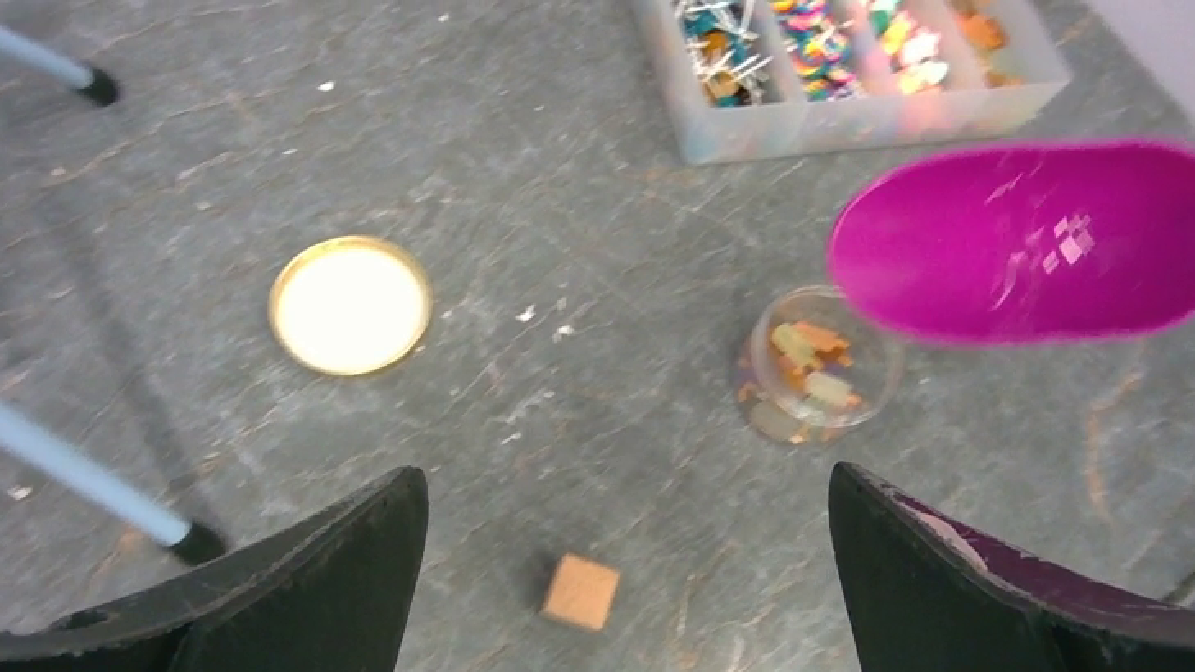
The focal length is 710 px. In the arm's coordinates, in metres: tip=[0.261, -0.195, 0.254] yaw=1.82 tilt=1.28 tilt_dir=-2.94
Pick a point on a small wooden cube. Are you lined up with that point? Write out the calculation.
Small wooden cube: at (581, 590)
Spot straight below the gripper: (559, 596)
Gap right in the image ~ 0.011 m
Gap up in the image ~ 0.003 m
Image right, in the arm's axes = (cos(yaw), sin(yaw)) = (cos(1.82), sin(1.82)) = (-0.247, 0.969)
Image up, in the arm's axes = (-sin(yaw), cos(yaw)) = (-0.969, -0.247)
Move = gap right * image right + gap up * image up = 0.011 * (-0.247, 0.969) + 0.003 * (-0.969, -0.247) = (-0.006, 0.010) m
New position = tip + move = (0.261, -0.195) + (-0.006, 0.010) = (0.255, -0.185) m
Distance to move = sqrt((-0.006)**2 + 0.010**2) = 0.012 m
Lined up (within 0.02 m)? 0.012 < 0.02, so yes
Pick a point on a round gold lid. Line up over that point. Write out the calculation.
Round gold lid: at (349, 305)
Spot straight below the gripper: (559, 596)
Gap right in the image ~ -0.124 m
Gap up in the image ~ 0.162 m
Image right, in the arm's axes = (cos(yaw), sin(yaw)) = (cos(1.82), sin(1.82)) = (-0.247, 0.969)
Image up, in the arm's axes = (-sin(yaw), cos(yaw)) = (-0.969, -0.247)
Move = gap right * image right + gap up * image up = -0.124 * (-0.247, 0.969) + 0.162 * (-0.969, -0.247) = (-0.126, -0.160) m
New position = tip + move = (0.261, -0.195) + (-0.126, -0.160) = (0.135, -0.355) m
Distance to move = sqrt((-0.126)**2 + (-0.160)**2) = 0.204 m
Lined up before the move (within 0.02 m)? 0.204 >= 0.02, so no
